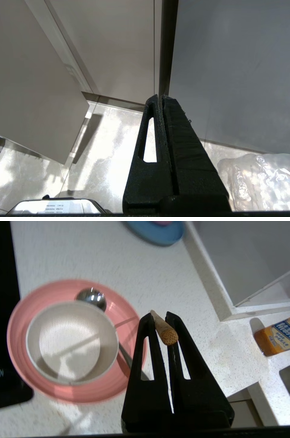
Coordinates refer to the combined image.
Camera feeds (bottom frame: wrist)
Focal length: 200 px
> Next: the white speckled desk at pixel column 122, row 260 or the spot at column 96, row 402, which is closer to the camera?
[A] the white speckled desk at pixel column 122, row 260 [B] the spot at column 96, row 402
B
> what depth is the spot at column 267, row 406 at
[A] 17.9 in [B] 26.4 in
A
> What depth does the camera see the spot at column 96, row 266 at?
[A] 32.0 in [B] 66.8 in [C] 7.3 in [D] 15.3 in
D
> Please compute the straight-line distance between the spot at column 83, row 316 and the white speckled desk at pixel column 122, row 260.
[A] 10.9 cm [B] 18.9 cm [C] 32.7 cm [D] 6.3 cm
B
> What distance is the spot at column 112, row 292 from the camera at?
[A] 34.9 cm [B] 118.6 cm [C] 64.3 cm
A
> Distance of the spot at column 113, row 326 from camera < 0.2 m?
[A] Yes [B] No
B
